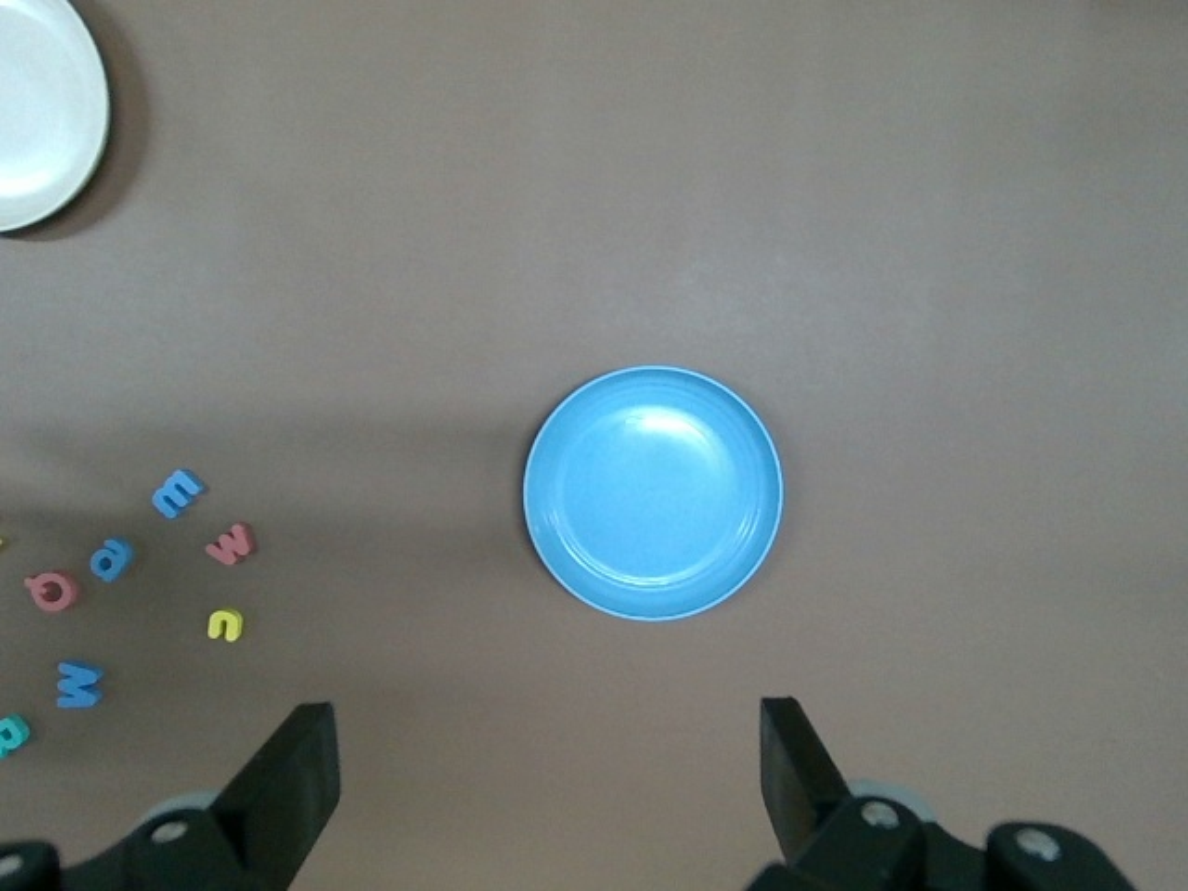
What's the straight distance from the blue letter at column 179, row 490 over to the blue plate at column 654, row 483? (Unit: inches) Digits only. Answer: 14.9
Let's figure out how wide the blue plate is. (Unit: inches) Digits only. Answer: 7.8
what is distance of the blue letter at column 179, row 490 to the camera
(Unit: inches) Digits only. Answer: 22.4
